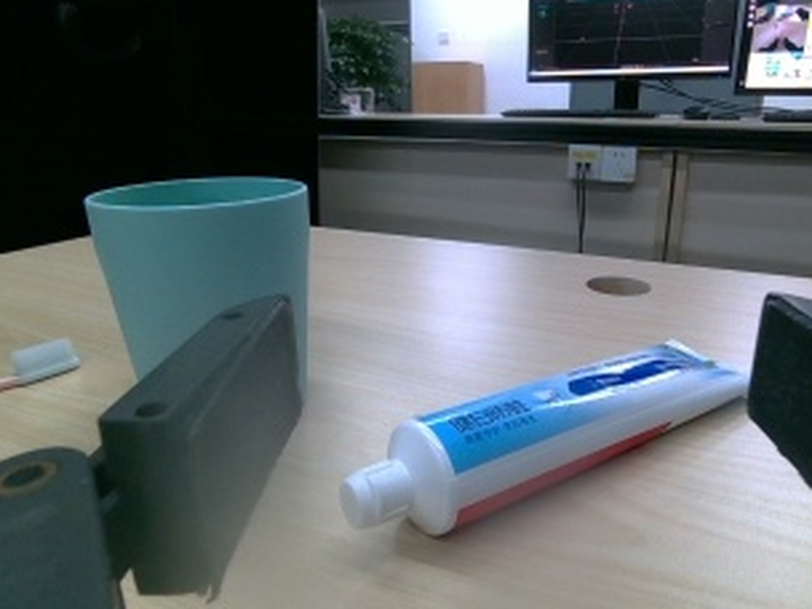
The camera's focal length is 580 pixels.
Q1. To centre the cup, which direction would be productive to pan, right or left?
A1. Left.

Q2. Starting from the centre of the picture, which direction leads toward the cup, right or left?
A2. Left.

